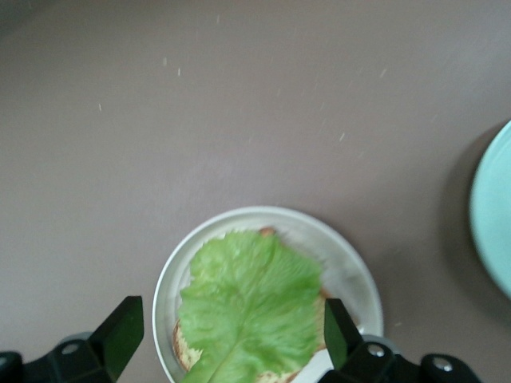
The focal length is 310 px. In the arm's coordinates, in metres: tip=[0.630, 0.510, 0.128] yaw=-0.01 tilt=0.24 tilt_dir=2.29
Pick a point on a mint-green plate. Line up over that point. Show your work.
Mint-green plate: pixel (494, 215)
Spot straight below the gripper: (262, 270)
Offset right in the image ≈ 0.191 m
Offset up in the image ≈ 0.044 m
Image right, in the arm's axes = (cos(yaw), sin(yaw)) = (cos(-0.01), sin(-0.01)) = (1.000, -0.010)
Image up, in the arm's axes = (-sin(yaw), cos(yaw)) = (0.010, 1.000)
Move = offset right × image right + offset up × image up = 0.191 × (1.000, -0.010) + 0.044 × (0.010, 1.000) = (0.191, 0.042) m
Target = tip + move = (0.630, 0.510) + (0.191, 0.042) = (0.821, 0.552) m
Distance to move = √(0.191² + 0.042²) = 0.196 m
Lined up to begin with (within 0.02 m)? 0.196 ≥ 0.02, so no
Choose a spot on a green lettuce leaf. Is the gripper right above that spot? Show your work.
Green lettuce leaf: pixel (251, 299)
Spot straight below the gripper: (262, 270)
Offset right in the image ≈ -0.009 m
Offset up in the image ≈ -0.024 m
Image right, in the arm's axes = (cos(yaw), sin(yaw)) = (cos(-0.01), sin(-0.01)) = (1.000, -0.010)
Image up, in the arm's axes = (-sin(yaw), cos(yaw)) = (0.010, 1.000)
Move = offset right × image right + offset up × image up = -0.009 × (1.000, -0.010) + (-0.024) × (0.010, 1.000) = (-0.009, -0.024) m
Target = tip + move = (0.630, 0.510) + (-0.009, -0.024) = (0.621, 0.486) m
Distance to move = √((-0.009)² + (-0.024)²) = 0.026 m
Lined up (within 0.02 m)? 0.026 ≥ 0.02, so no
